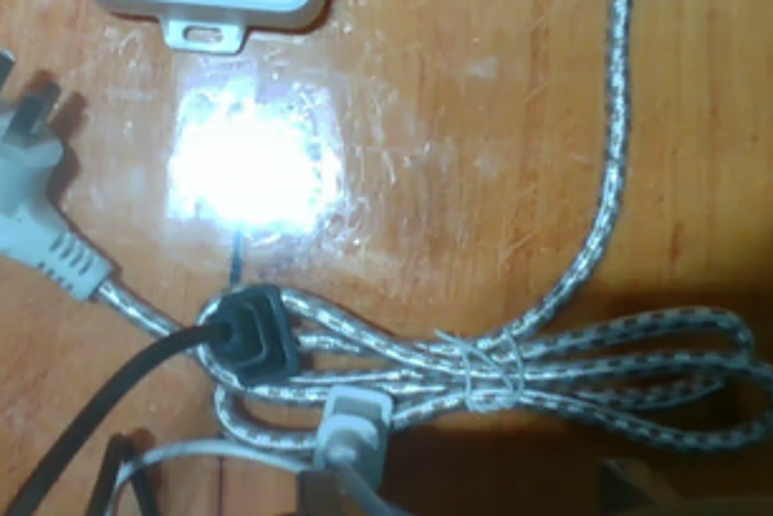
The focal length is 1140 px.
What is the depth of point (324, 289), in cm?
34.2
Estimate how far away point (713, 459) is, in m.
0.33
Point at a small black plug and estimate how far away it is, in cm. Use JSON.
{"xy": [256, 352], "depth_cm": 30.3}
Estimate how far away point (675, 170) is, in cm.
33.2
